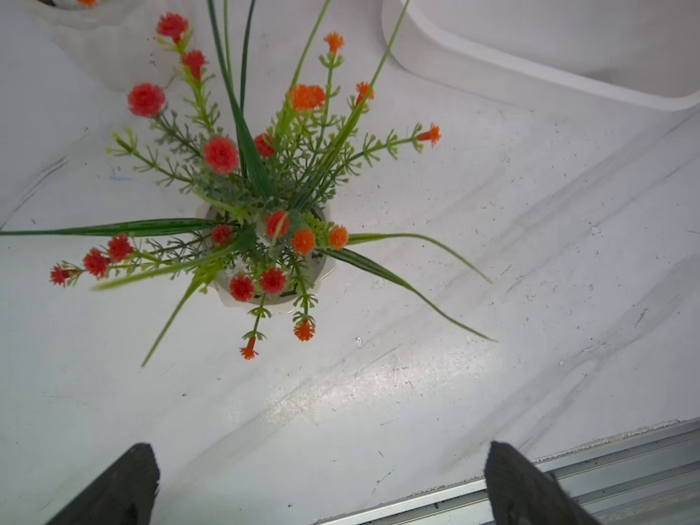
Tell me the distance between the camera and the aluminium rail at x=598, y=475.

34.9 cm

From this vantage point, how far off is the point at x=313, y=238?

12.7 cm

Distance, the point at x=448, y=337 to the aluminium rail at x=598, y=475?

20.1 cm

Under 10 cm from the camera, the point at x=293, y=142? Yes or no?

no

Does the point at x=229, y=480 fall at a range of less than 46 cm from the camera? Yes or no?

yes

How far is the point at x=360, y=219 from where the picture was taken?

28.3 cm

